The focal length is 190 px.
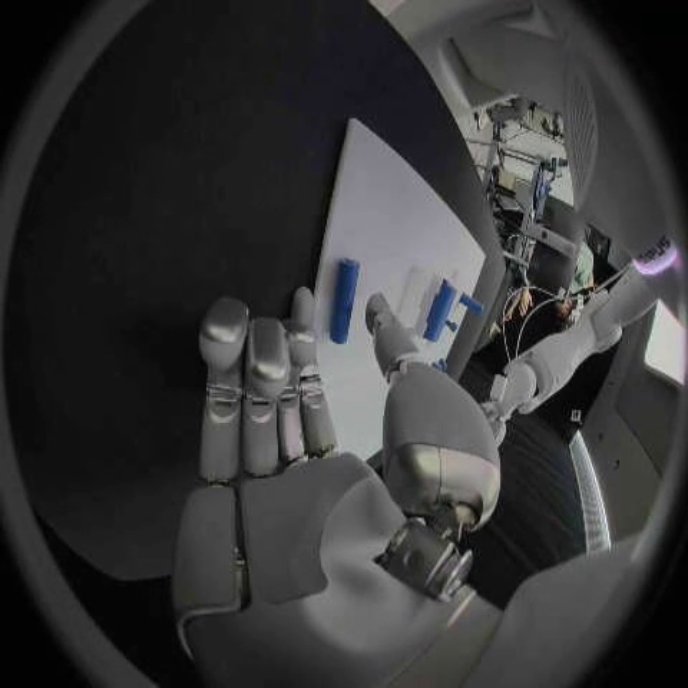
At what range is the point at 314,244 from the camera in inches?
4.74

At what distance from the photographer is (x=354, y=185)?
110 mm

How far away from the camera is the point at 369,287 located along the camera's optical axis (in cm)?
15.8

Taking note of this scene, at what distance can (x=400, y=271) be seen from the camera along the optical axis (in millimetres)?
173

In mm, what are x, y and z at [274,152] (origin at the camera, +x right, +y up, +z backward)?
(-35, 83, -81)

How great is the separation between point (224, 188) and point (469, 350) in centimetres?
75.6

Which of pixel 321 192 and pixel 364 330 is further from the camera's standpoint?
pixel 364 330

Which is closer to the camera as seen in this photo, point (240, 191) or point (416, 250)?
point (240, 191)

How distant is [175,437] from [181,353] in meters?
0.067

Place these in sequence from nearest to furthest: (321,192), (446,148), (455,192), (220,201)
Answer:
(220,201)
(321,192)
(446,148)
(455,192)

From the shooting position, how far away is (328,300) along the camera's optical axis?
0.141 meters

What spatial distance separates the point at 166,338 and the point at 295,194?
105mm

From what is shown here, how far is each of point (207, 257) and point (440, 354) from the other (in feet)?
1.292

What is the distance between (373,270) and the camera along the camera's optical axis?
0.153 meters

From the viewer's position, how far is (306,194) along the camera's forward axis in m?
0.102

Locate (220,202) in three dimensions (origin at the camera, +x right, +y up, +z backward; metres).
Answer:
(-0.062, 0.058, -0.078)

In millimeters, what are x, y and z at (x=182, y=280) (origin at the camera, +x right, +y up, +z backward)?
(-86, 28, -82)

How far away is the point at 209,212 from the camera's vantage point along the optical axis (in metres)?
0.077

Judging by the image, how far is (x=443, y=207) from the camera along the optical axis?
17.0cm

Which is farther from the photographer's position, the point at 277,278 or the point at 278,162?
the point at 277,278

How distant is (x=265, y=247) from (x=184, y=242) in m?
0.047

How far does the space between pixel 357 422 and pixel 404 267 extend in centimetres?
17.2

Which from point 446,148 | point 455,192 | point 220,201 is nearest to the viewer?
point 220,201
